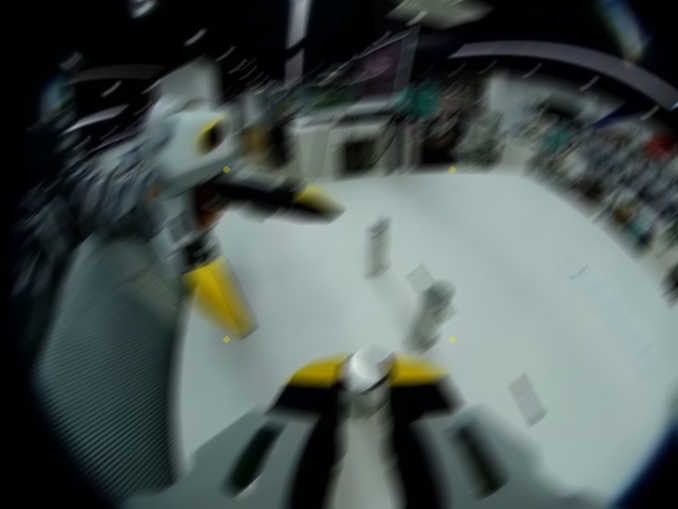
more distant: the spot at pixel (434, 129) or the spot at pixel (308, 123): the spot at pixel (434, 129)
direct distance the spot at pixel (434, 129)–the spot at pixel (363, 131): 0.74 m
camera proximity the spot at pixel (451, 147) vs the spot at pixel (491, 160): the spot at pixel (451, 147)
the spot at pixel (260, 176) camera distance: 0.20 m
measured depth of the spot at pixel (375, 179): 0.52 m
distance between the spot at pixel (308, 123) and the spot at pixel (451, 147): 1.99 m
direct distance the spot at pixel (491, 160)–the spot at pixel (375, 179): 3.29 m
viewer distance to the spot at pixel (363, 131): 1.70 m
